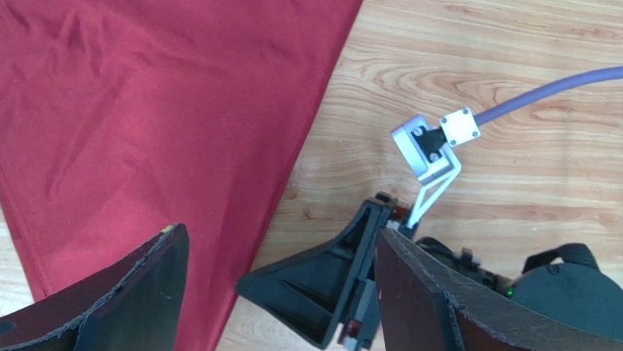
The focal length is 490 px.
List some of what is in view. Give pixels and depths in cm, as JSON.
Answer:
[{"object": "napkin", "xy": [133, 71], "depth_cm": 35.3}]

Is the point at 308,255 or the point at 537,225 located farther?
the point at 537,225

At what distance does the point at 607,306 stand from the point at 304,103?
0.811 ft

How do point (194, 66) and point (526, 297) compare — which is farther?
point (194, 66)

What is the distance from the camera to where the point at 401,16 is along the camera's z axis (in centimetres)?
42.2

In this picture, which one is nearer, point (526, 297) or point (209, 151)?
point (526, 297)

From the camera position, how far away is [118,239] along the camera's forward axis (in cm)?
34.7

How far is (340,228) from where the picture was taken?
40.0 centimetres

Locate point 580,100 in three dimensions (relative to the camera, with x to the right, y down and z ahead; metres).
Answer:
(0.255, -0.071, 0.477)

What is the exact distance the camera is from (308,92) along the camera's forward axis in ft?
1.289

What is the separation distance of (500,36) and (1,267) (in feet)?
1.473

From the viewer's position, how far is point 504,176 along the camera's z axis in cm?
44.9

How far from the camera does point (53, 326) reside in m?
0.071

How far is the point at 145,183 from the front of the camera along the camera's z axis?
0.354m

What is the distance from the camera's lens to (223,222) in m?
0.369

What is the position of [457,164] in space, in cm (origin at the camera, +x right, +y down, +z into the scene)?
(8.8, -0.6, 30.2)

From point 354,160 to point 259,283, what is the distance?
0.131 meters

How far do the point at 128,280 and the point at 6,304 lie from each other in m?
0.297
